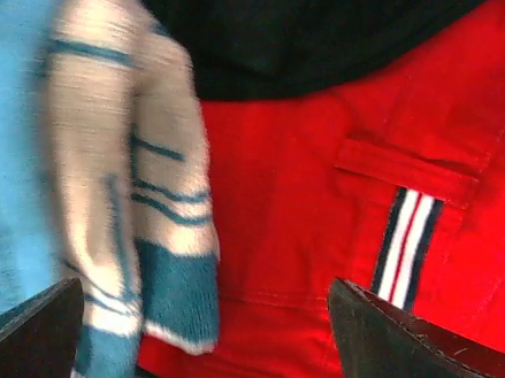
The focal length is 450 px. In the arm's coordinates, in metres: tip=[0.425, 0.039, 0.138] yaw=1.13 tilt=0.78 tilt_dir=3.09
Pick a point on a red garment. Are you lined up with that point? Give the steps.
Red garment: pixel (319, 164)
Spot straight below the gripper: (256, 238)
Error right in the image ≈ 0.027 m
Error up in the image ≈ 0.034 m
Image right, in the arm's axes = (cos(yaw), sin(yaw)) = (cos(1.13), sin(1.13)) = (0.427, 0.904)
Image up, in the arm's axes = (-sin(yaw), cos(yaw)) = (-0.904, 0.427)
Move = error right * image right + error up * image up = 0.027 * (0.427, 0.904) + 0.034 * (-0.904, 0.427) = (-0.019, 0.039) m
Target = tip + move = (0.425, 0.039) + (-0.019, 0.039) = (0.406, 0.078) m
Distance to move = sqrt((-0.019)^2 + 0.039^2) = 0.043 m
Lined up (within 0.02 m)? 0.043 >= 0.02, so no
